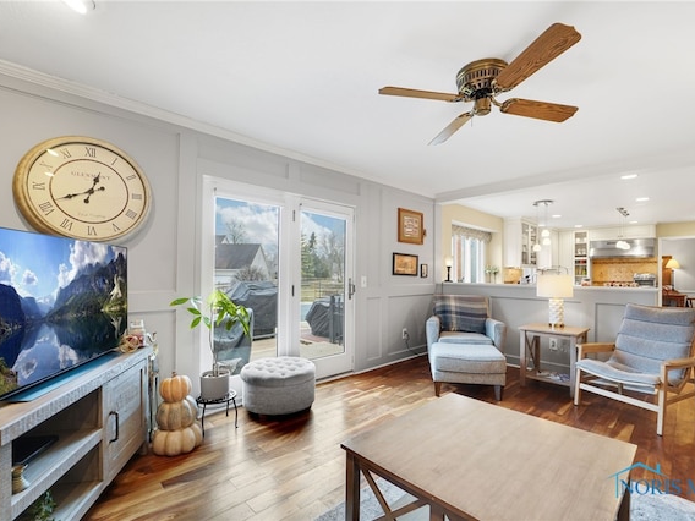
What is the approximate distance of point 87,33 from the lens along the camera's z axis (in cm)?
175

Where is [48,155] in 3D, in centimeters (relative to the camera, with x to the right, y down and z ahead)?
(-187, -66, 212)

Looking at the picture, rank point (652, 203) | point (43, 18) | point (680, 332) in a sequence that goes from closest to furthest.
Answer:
point (43, 18)
point (680, 332)
point (652, 203)

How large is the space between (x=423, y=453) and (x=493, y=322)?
271cm

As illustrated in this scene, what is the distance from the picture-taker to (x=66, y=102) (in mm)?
2227

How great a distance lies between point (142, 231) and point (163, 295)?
0.50 meters

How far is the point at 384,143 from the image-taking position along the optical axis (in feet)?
10.3

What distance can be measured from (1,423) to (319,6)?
207 cm

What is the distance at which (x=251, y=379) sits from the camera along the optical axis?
2733mm

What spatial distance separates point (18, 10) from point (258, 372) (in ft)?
8.30

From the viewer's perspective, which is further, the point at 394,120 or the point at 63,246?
the point at 394,120

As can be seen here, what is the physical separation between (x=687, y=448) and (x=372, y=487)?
2.45 metres

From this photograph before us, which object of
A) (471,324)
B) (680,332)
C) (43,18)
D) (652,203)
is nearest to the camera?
(43,18)

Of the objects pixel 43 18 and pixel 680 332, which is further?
pixel 680 332

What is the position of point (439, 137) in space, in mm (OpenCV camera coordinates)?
(654, -870, 2339)

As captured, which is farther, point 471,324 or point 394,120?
point 471,324

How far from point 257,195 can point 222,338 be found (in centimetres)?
136

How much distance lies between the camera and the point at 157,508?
5.63 ft

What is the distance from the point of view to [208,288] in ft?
9.49

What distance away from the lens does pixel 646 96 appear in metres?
2.22

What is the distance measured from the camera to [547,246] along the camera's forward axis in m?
7.82

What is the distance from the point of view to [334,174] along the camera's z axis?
3.83 metres

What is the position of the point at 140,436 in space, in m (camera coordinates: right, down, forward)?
(-1.32, 1.12, 2.15)
